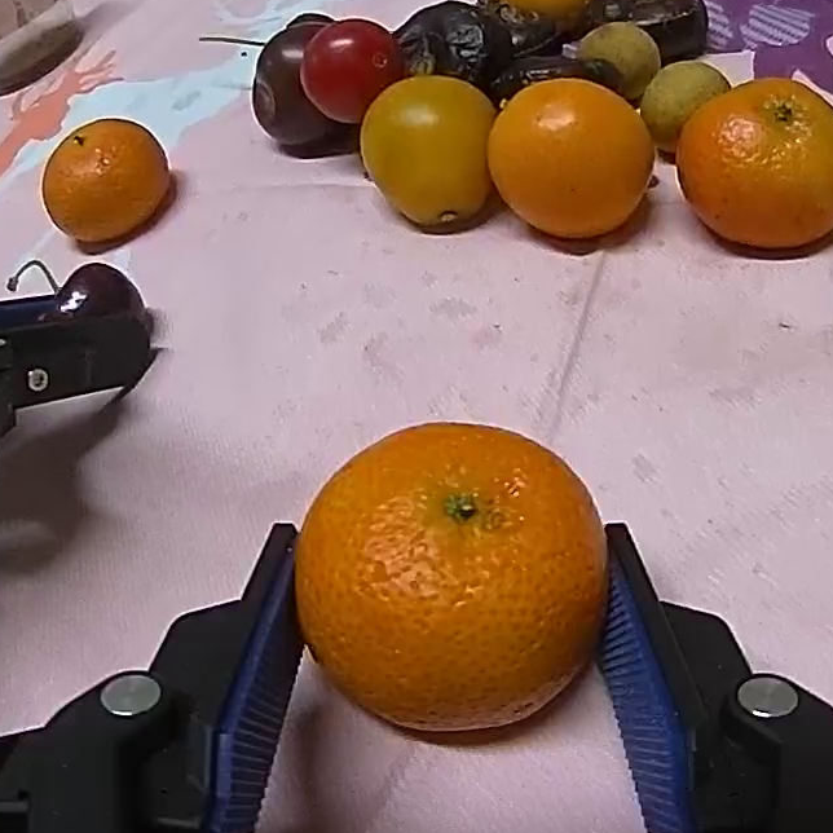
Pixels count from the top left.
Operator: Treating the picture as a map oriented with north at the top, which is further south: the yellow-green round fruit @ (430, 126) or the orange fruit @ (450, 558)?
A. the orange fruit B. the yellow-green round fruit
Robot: A
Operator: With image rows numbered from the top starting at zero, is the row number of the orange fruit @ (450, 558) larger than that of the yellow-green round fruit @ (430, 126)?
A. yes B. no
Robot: A
